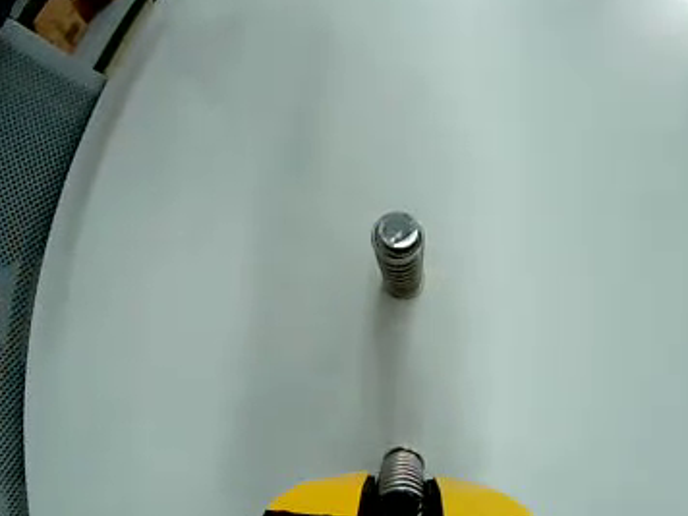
(1) Where along the depth axis is pixel 557,418, counting from the camera? I need it in centimetres. A rough figure will do.
Solution: Maybe 14cm.
(2) Where along the depth axis is pixel 381,130, counting from the camera? I need it in centimetres. A rough figure will do.
Solution: Maybe 19cm.
(3) Where along the depth axis is pixel 638,89, counting from the camera? I need it in centimetres. A rough figure will do.
Solution: Maybe 18cm.
(4) Where along the depth axis is pixel 497,453, counting from the camera? I need it in centimetres. A rough figure will do.
Solution: Maybe 14cm.
(5) Where along the depth axis is pixel 234,435, counting from the camera? I need it in centimetres. A rough figure will do.
Solution: Maybe 16cm.
(6) Where along the depth axis is pixel 549,431, counting from the camera? I need it in centimetres. A rough figure will do.
Solution: Maybe 14cm.
(7) depth from camera for pixel 605,395
I need it in centimetres. A rough figure will do.
Solution: The camera is 14cm from pixel 605,395.
(8) What distance is there between pixel 549,431 and pixel 381,130? I need it in centimetres. A rough figure will do.
Solution: Roughly 15cm.
